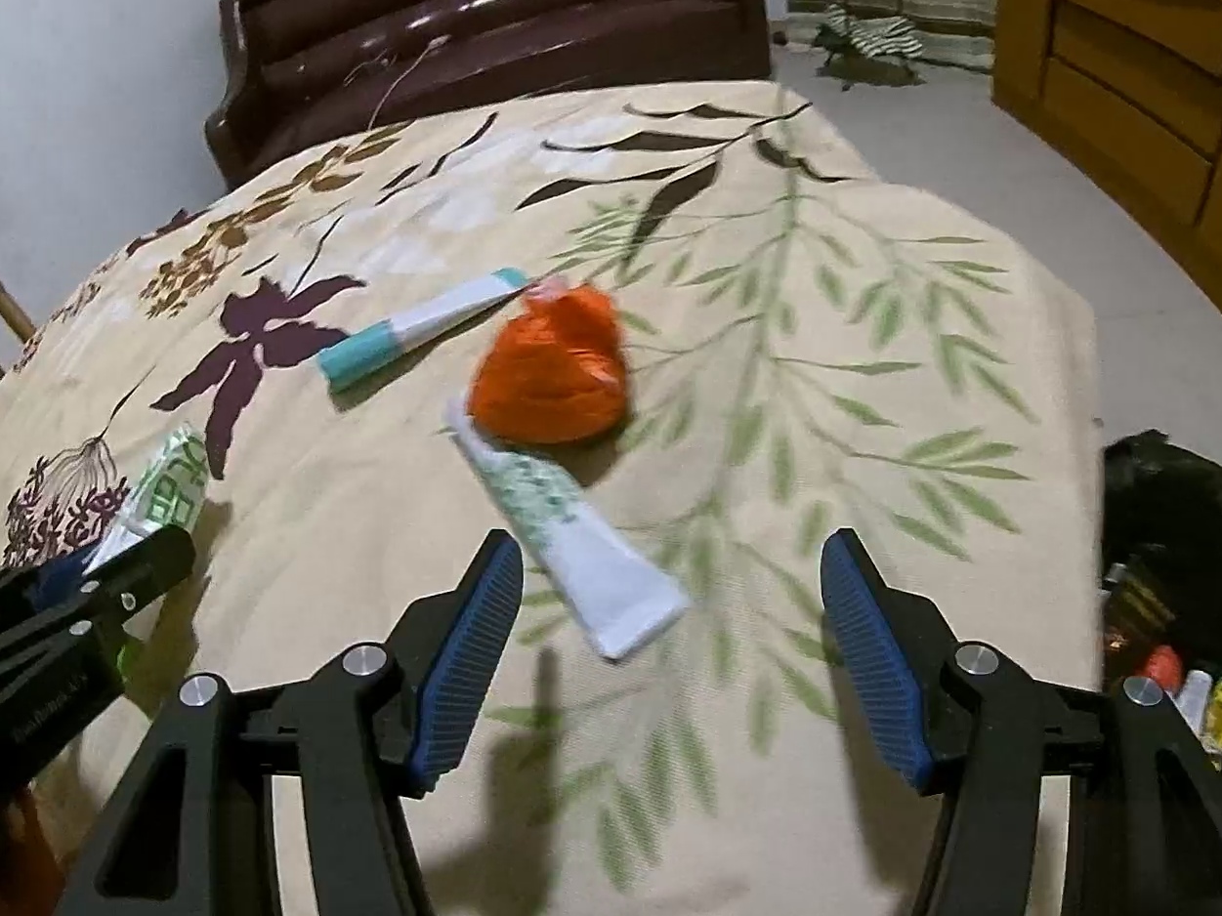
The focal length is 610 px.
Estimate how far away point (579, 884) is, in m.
0.092
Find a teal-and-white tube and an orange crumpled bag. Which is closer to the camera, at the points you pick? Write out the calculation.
Teal-and-white tube: at (424, 329), depth ≈ 21.1 cm
Orange crumpled bag: at (551, 373), depth ≈ 15.2 cm
Depths: 15.2 < 21.1
Closer to the camera: orange crumpled bag
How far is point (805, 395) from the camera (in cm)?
17.2
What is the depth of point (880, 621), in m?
0.084
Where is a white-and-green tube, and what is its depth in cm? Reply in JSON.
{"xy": [575, 529], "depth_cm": 14.7}
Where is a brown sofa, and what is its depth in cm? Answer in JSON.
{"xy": [497, 7], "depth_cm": 177.8}
